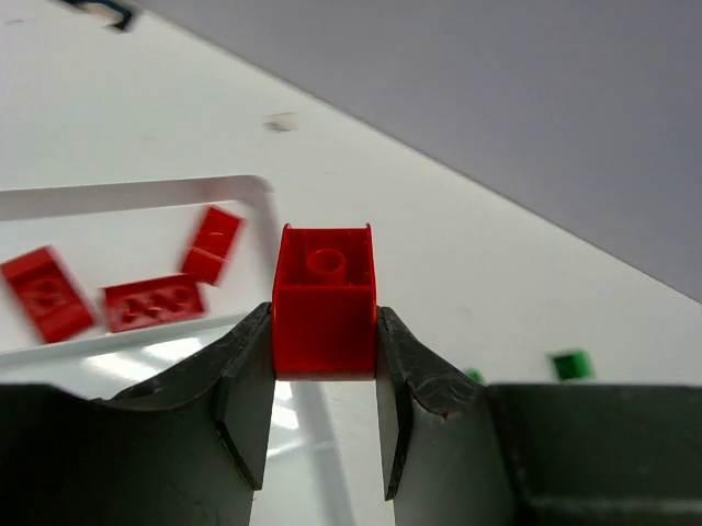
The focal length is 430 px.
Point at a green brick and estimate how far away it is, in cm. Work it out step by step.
Position in the image: (572, 364)
Edges: (555, 370), (589, 361)
Size in the image = √((589 - 555)² + (370 - 361)²) = 35 px
Physical size ≈ 3.5 cm
Distance from the camera = focal length × physical size / size in the image = 430 × 3.5 / 35 = 43.0 cm
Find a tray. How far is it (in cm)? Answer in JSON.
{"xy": [115, 235], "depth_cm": 31.7}
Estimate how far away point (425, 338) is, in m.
0.409
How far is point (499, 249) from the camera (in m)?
0.496
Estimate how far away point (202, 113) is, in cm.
38.7
